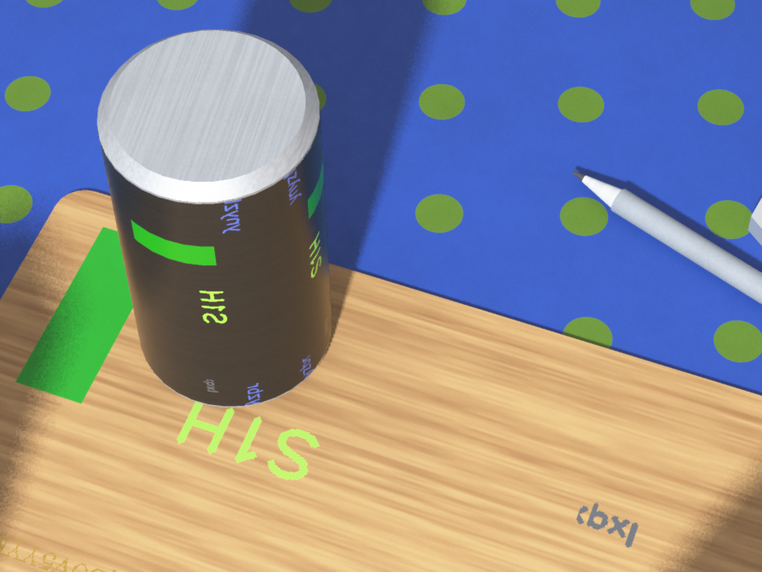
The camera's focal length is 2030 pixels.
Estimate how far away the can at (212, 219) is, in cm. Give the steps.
Physical size ≈ 6.5 cm
Opposite edges: (119, 238), (324, 197)
Apparent size = sqrt((324 - 119)^2 + (238 - 197)^2) = 209 px
Distance from the camera = focal length * physical size / apparent size = 2030 * 6.5 / 209 = 63.1 cm
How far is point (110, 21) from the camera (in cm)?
78.3
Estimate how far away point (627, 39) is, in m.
0.78
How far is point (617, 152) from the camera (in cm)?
74.4
